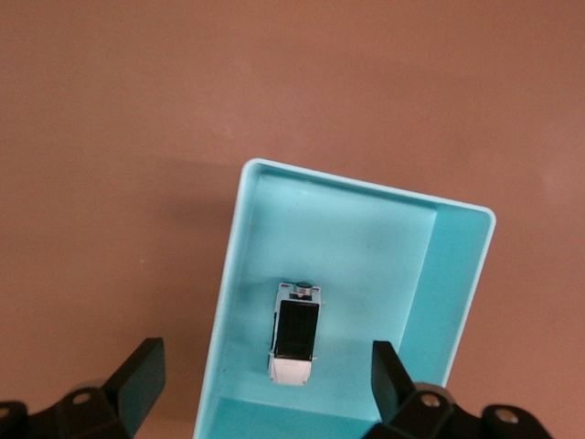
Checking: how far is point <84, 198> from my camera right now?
around 41 cm
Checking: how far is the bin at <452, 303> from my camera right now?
around 37 cm
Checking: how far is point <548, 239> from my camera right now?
around 44 cm
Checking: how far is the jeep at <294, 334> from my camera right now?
around 39 cm
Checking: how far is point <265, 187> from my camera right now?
around 42 cm
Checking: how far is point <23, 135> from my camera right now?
around 39 cm
